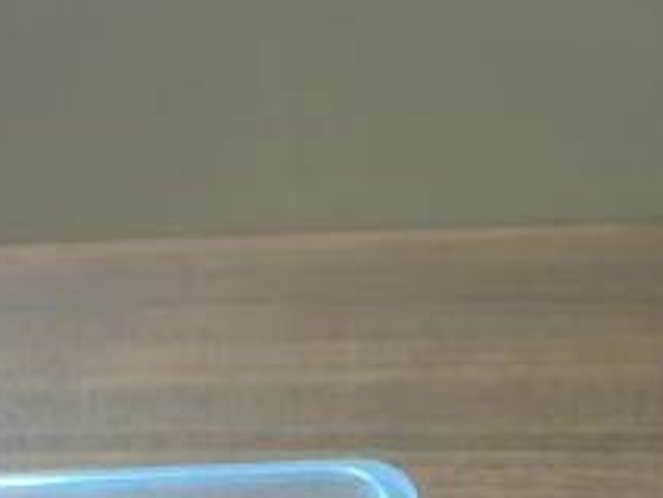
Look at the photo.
What's the distance between pixel (462, 403) and pixel (368, 188) in centimetres? No need to be exact. 21 cm
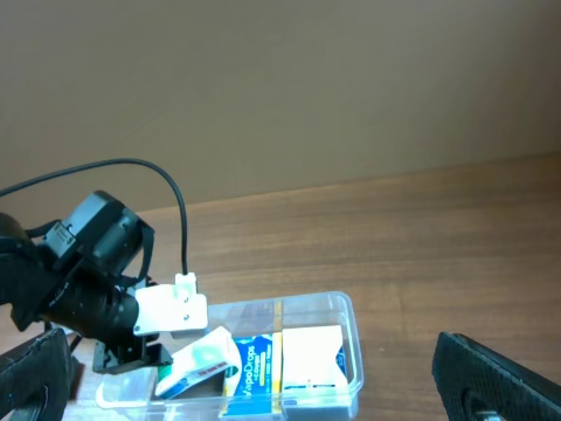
What's the distance between pixel (334, 380) and pixel (556, 309) in centimetres? No need to be exact. 31 cm
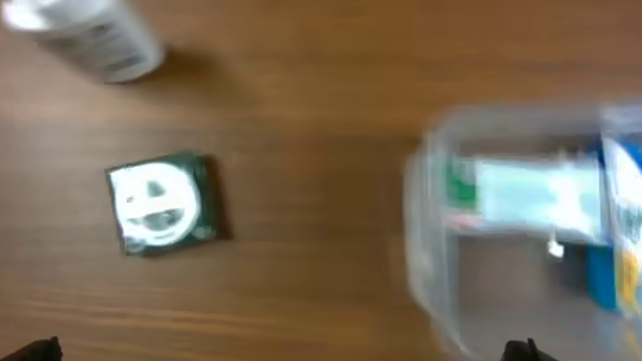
What's the distance between pixel (160, 133) and pixel (270, 299) in centimetres? No need to be exact. 15 cm
